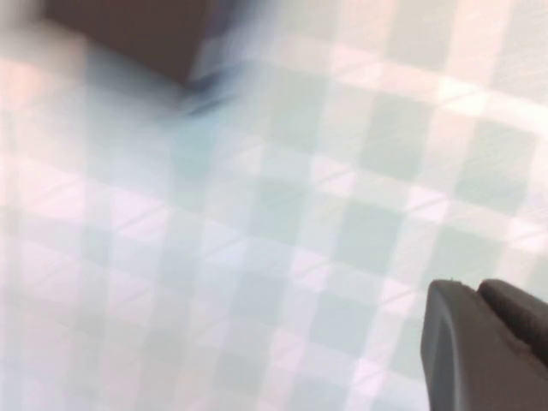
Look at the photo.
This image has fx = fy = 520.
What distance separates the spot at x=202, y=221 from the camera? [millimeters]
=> 249
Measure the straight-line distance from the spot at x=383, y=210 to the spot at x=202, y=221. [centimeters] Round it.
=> 8
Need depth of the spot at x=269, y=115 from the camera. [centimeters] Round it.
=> 22
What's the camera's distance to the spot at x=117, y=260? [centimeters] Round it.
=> 27
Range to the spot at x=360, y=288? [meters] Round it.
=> 0.25
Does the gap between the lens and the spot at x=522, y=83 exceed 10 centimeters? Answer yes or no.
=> yes
